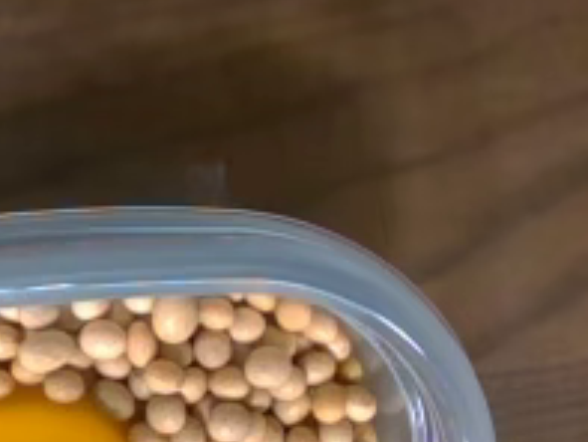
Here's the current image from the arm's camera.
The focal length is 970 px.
nearest pick (pixel 252,309, pixel 407,64): Pixel 252,309.
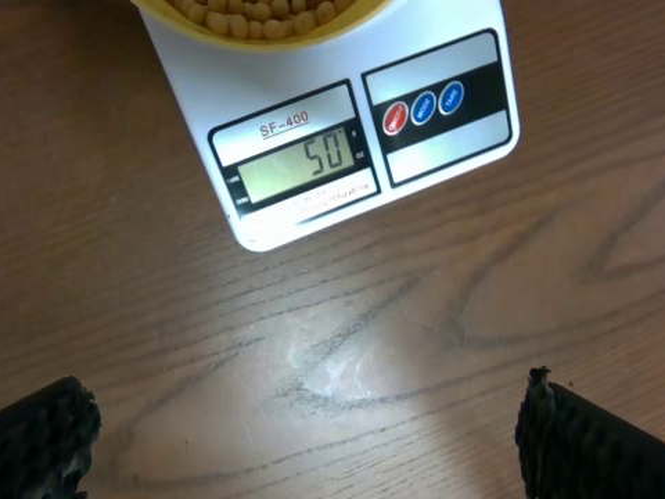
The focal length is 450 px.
nearest pick (pixel 607,88, pixel 42,459): Pixel 42,459.
